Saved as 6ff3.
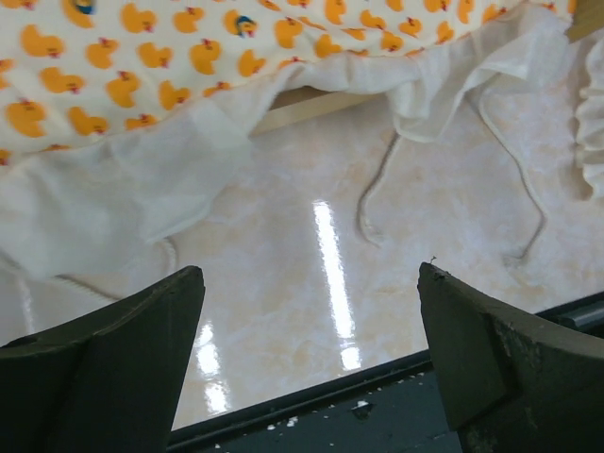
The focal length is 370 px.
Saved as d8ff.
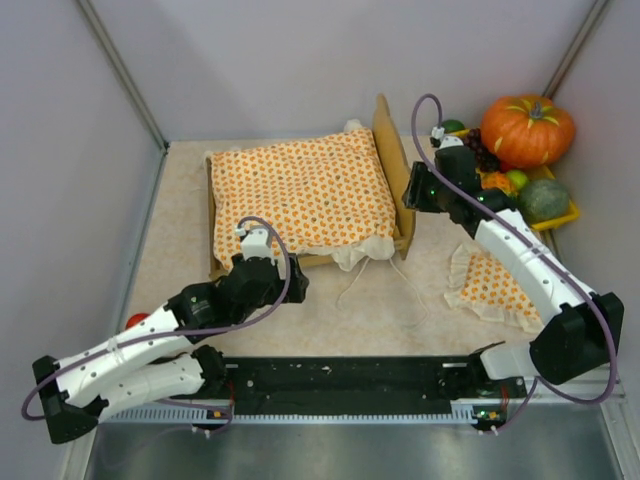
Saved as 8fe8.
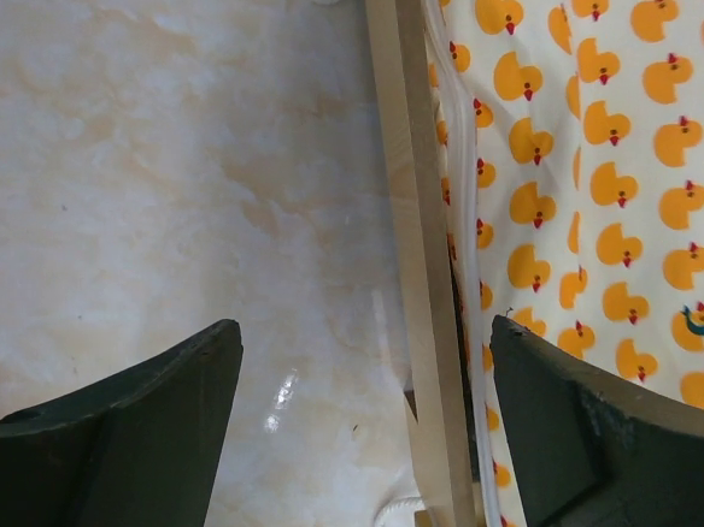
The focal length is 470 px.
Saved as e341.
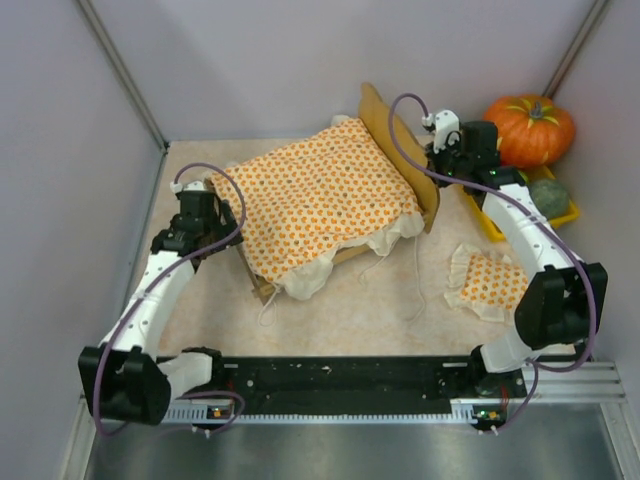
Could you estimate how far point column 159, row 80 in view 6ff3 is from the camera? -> Close to 175 millimeters.
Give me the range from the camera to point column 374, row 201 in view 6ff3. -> Point column 374, row 201 in view 6ff3 sits about 342 millimeters away.
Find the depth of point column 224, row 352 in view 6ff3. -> Point column 224, row 352 in view 6ff3 sits about 297 millimeters away.
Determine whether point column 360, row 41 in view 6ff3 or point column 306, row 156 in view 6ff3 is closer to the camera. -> Point column 360, row 41 in view 6ff3, by the look of it.
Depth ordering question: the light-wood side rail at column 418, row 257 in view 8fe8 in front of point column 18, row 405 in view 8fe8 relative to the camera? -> Yep
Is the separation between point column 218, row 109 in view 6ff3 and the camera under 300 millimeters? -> Yep
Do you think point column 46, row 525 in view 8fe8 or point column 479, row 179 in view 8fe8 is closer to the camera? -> Point column 46, row 525 in view 8fe8 is closest.
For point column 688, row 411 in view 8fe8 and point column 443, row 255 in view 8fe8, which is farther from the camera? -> point column 443, row 255 in view 8fe8
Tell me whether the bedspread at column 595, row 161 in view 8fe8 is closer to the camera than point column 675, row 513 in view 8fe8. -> Nope
